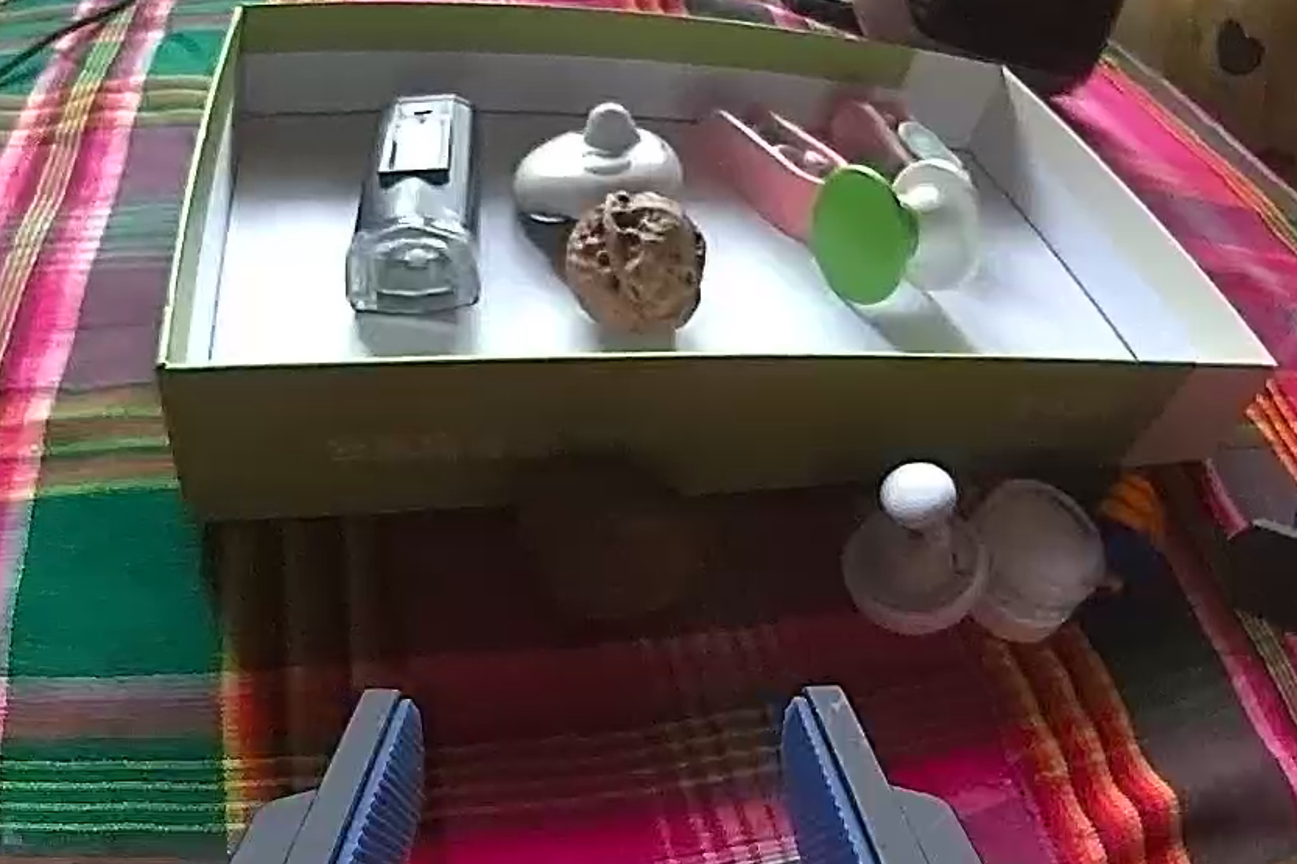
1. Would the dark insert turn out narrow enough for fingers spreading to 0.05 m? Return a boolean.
true
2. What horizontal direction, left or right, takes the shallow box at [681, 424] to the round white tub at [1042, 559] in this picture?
right
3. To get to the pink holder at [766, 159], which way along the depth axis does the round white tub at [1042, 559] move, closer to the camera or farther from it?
farther
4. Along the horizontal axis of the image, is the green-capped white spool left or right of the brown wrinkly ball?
right
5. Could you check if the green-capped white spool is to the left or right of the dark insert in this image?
right
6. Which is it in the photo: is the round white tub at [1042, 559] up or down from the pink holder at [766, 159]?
down
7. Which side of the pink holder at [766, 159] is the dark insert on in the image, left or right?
left
